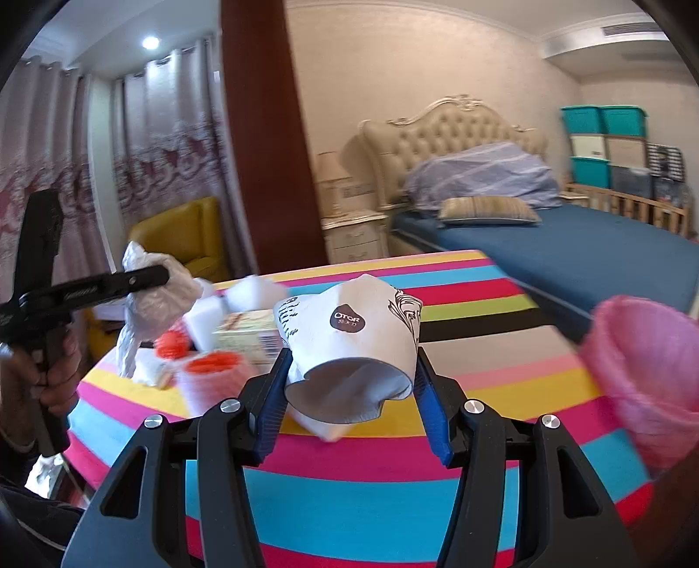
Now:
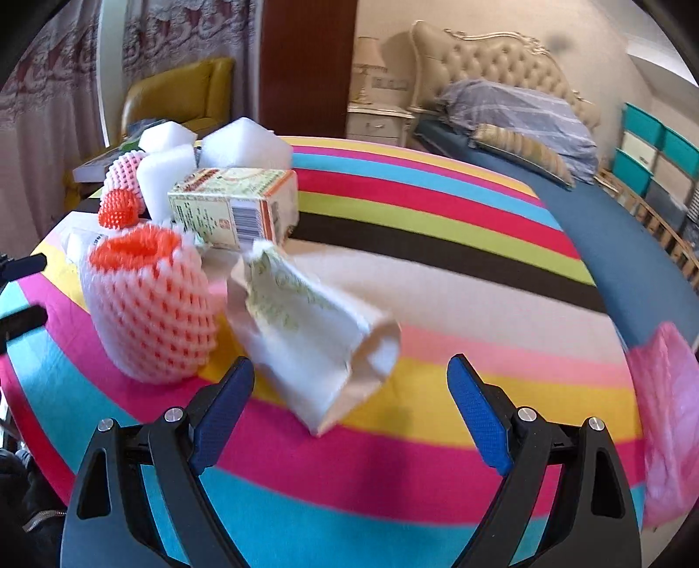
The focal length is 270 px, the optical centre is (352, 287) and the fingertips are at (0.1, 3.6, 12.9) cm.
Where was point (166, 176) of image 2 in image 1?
[207, 321]
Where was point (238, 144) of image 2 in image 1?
[252, 294]
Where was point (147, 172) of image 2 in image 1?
[192, 319]
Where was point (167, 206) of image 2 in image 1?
[212, 341]
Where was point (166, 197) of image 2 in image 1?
[210, 335]
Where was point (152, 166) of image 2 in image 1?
[195, 314]
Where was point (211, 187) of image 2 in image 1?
[243, 326]
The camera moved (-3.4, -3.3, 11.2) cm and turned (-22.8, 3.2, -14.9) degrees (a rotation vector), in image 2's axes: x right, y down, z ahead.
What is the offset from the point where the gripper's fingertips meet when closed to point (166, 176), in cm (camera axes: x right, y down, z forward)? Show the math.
Match in image 1: (207, 321)
Lens distortion: too large to triangulate
Depth by eye: about 19.0 cm
Right of the camera: about -17.3 cm
Down from the camera: about -10.3 cm
Offset = (right, down, depth) - fingertips = (-17.3, -10.3, 19.0) - (0.1, 3.6, 12.9) = (-17.4, -13.9, 6.1) cm
Between the fingers? no
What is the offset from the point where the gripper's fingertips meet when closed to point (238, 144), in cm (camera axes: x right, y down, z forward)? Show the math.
Match in image 1: (252, 294)
Lens distortion: too large to triangulate
Depth by eye: about 19.6 cm
Right of the camera: about -9.9 cm
Down from the camera: about -12.5 cm
Offset = (right, down, depth) - fingertips = (-9.9, -12.5, 19.6) - (0.1, 3.6, 12.9) = (-10.0, -16.1, 6.7) cm
Between the fingers? no
